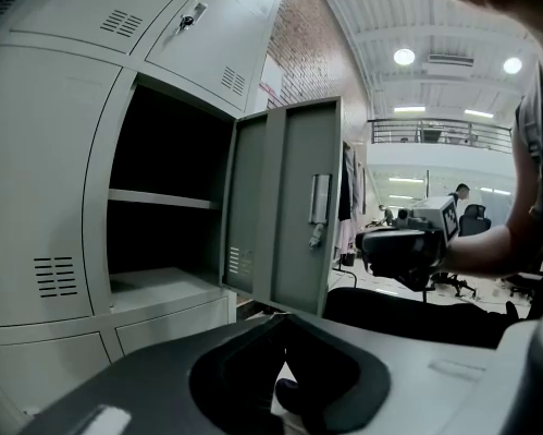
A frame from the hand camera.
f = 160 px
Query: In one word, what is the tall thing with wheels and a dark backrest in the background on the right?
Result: Chair
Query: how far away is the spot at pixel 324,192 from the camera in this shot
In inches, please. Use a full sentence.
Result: From the lens, the spot at pixel 324,192 is about 11.5 inches away.
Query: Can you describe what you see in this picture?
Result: I see a bank of pale metal lockers with one door open on two empty-looking shelves, a black gripper in front, and a person's arm beside a handheld device in a bright, high-ceilinged room.
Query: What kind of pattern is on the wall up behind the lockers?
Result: A brick pattern
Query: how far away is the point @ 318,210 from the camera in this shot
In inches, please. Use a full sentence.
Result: The image puts the point @ 318,210 at a depth of 11.6 inches.
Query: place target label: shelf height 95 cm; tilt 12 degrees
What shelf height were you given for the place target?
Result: The shelf height I was given is 95 cm.
